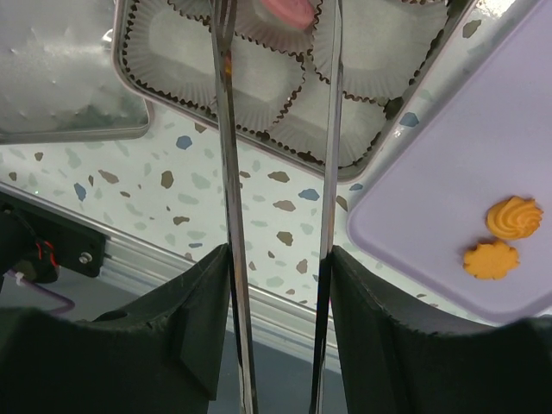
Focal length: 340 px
Would the orange cookie @ (x=492, y=260) have to shift left in the image to move horizontally toward the pink cookie @ (x=296, y=13)?
Yes
Which way, left or right in the image, would the pink cookie @ (x=296, y=13) be shoved if the orange cookie @ (x=492, y=260) were pushed straight into it?
Left
In the OpenGL convention, where the camera looks down the negative z axis, which object has the more negative z value, the pink cookie @ (x=296, y=13) or the orange cookie @ (x=492, y=260)?
The orange cookie
Suppose the planner flips the frame vertically. Which side, left or right, holds the lilac tray @ (x=484, y=153)?
Right
If this were one lens of a stereo pair, which would show the larger disparity between left and right images: the orange cookie @ (x=492, y=260) or the pink cookie @ (x=296, y=13)?
The pink cookie
